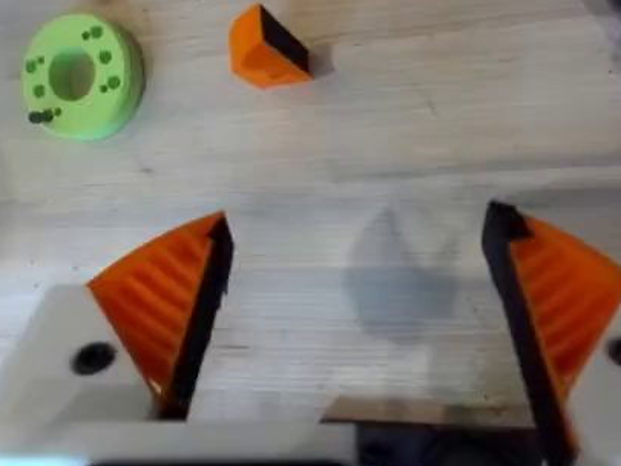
Is it the case that point <19, 161> is closer to the camera than point <262, 170>?
Options: Yes | No
-> No
Camera distance of point <534, 114>?
Options: 123.8 centimeters | 64.6 centimeters | 237.2 centimeters | 33.7 centimeters
-> 33.7 centimeters
Could you estimate how far point <175, 43> is from the camera?
Options: 84.5 centimeters | 41.0 centimeters | 9.7 centimeters | 19.9 centimeters
-> 41.0 centimeters
Let me know the depth of the green disc at <78, 74>.
Options: 70.6 centimeters | 42.8 centimeters
-> 42.8 centimeters
